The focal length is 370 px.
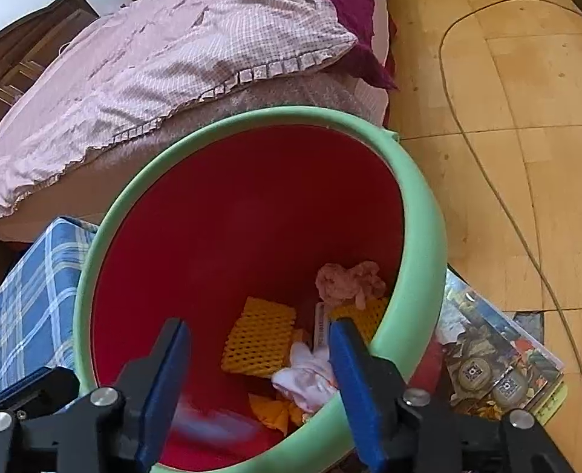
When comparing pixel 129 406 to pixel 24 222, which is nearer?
pixel 129 406

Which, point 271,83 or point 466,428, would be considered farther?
point 271,83

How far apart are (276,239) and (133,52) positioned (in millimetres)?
1054

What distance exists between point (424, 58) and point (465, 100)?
0.29 metres

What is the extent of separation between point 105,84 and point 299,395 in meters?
1.00

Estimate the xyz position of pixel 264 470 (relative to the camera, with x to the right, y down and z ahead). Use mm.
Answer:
(-8, 85, 115)

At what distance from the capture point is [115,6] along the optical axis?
256.8 cm

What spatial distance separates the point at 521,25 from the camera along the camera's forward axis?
1032 mm

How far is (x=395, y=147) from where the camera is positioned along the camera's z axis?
0.17 meters

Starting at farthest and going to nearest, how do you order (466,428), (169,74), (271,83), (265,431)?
1. (169,74)
2. (271,83)
3. (265,431)
4. (466,428)

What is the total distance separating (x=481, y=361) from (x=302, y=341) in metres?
0.18

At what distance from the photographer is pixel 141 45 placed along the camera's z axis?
1.05 metres

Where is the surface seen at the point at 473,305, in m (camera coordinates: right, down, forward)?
(0.193, 0.072, 0.353)

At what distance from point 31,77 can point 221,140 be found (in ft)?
8.18

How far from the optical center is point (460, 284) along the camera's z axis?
0.37 metres

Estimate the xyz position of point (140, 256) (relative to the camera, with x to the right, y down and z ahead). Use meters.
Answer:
(-0.121, 0.016, 0.282)

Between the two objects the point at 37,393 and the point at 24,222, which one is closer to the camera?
the point at 37,393

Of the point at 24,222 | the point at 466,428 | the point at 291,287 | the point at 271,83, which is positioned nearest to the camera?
the point at 466,428

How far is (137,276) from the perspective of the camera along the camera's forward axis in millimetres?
280

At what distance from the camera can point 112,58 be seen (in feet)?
3.92

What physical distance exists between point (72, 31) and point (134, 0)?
34.58 inches

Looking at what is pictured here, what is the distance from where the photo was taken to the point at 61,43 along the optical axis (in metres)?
2.05

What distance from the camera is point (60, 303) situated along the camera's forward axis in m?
0.29
